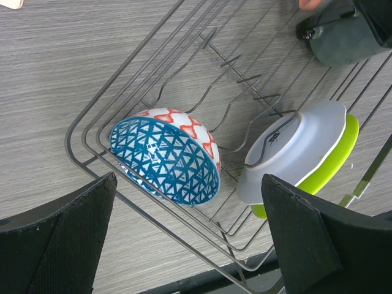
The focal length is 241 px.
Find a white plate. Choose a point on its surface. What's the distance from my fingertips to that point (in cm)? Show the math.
Where the fingertips would meet: pixel (191, 177), depth ≈ 14.9 cm
White plate: pixel (294, 150), depth ≈ 22.3 cm
Forward = object depth − fingertip depth = 22.3 − 14.9 = 7.4 cm
Right of the fingertips ≈ 9.4 cm
Down from the fingertips ≈ -1.6 cm
Total distance = √(forward² + right² + down²) = √(7.4² + 9.4² + (-1.6)²) = 12.1 cm
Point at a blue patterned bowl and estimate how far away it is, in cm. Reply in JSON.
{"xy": [165, 162], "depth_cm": 28.6}
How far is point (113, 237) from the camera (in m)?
0.305
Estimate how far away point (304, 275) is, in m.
0.095
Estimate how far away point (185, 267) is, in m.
0.332
